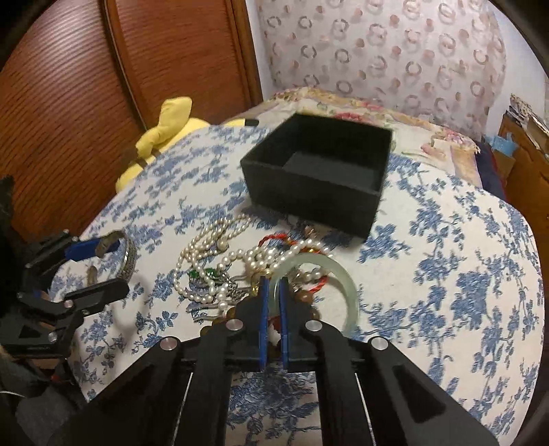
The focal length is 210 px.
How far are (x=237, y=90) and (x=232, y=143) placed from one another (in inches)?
39.98

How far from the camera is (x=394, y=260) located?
6.46 inches

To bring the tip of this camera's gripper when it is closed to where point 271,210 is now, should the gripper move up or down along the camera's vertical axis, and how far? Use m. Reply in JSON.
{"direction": "up", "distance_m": 0.058}

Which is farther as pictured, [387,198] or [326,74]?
[326,74]

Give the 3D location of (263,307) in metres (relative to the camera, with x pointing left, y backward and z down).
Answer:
(0.005, -0.092, 0.034)

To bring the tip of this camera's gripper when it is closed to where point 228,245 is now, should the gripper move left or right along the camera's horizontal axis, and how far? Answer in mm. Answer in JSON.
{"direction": "left", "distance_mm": 44}

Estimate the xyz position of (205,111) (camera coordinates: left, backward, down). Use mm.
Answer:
(352, -934, -624)

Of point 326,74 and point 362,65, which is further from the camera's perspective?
point 326,74

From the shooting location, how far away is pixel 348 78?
1467 mm

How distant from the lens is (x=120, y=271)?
121 mm

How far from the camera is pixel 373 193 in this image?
0.458 feet

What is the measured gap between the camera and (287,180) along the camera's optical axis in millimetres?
174

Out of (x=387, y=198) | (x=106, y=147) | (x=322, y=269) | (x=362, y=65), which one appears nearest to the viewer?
(x=322, y=269)

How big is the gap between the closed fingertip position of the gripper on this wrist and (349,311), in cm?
6.0

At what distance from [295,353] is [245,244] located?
5.51 inches

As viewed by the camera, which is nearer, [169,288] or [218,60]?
[169,288]

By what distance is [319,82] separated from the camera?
1.634 m

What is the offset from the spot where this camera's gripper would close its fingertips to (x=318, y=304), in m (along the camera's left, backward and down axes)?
(-0.034, -0.025, 0.019)

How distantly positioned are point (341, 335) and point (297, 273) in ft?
0.312

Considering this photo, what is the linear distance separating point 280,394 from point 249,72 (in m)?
1.502

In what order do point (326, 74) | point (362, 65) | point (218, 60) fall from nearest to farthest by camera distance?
point (218, 60), point (362, 65), point (326, 74)

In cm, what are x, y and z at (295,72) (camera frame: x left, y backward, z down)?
(-21.8, -166.1, -158.1)

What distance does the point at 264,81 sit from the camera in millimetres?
1844

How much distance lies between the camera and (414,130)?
2.751ft

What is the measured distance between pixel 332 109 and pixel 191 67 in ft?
2.621

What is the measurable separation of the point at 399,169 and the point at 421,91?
1.834 meters

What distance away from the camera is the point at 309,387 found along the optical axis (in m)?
0.116
